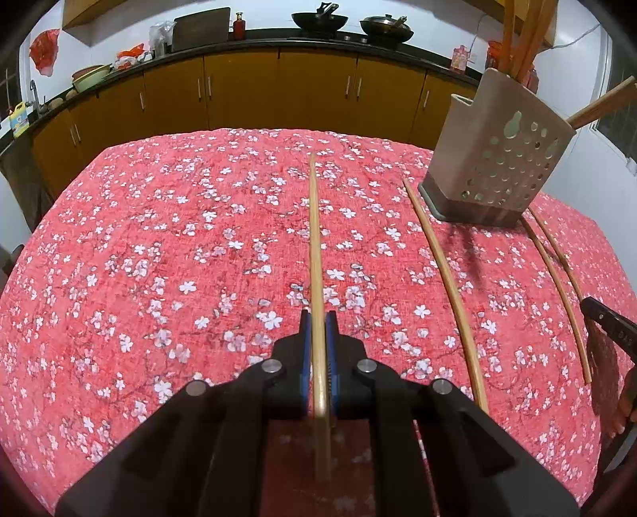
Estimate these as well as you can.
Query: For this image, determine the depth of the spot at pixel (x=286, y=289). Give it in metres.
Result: 0.141 metres
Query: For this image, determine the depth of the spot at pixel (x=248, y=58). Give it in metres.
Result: 0.834 metres
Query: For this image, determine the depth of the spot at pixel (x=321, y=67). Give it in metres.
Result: 0.904 metres
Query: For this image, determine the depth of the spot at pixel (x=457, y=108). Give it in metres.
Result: 0.145 metres
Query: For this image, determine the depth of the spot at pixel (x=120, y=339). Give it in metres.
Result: 0.105 metres
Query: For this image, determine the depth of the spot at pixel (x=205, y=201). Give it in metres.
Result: 0.185 metres
